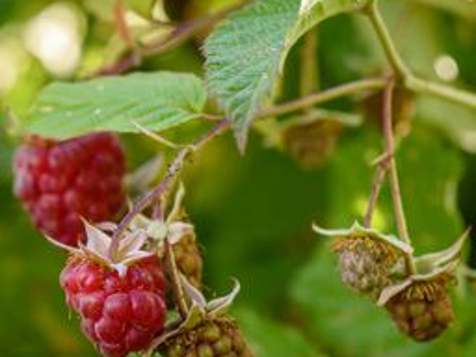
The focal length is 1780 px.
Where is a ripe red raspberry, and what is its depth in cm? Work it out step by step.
Location: (69, 183)
Edge pixels: (19, 198), (123, 166)
Apparent size = √((123 - 19)² + (198 - 166)²) = 109 px
Real size ≈ 2.0 cm
Distance from the camera = focal length · real size / apparent size = 1780 · 2.0 / 109 = 32.7 cm
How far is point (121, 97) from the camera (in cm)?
30.4
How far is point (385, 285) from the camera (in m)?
0.298
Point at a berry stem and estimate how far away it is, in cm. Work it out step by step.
Location: (395, 170)
Edge pixels: (389, 79), (409, 274)
Apparent size = √((409 - 389)² + (274 - 79)²) = 196 px
Real size ≈ 3.3 cm
Distance from the camera = focal length · real size / apparent size = 1780 · 3.3 / 196 = 30.0 cm
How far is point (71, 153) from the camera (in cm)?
32.4
